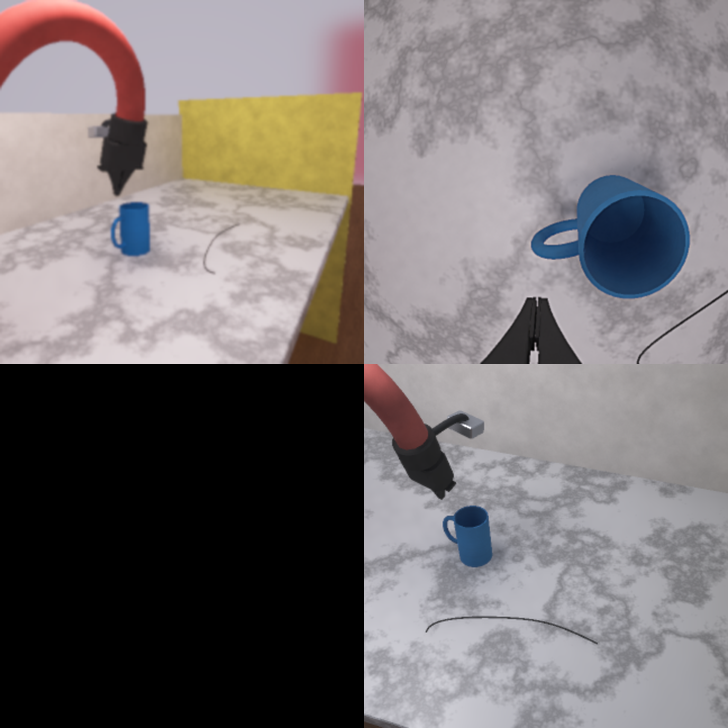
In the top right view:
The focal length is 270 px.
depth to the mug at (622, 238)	10.1 inches
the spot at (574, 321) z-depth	10.9 inches
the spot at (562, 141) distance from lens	10.1 inches
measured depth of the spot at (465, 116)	10.4 inches
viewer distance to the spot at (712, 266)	10.0 inches
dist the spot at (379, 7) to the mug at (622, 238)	16.1 inches
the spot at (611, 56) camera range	9.6 inches
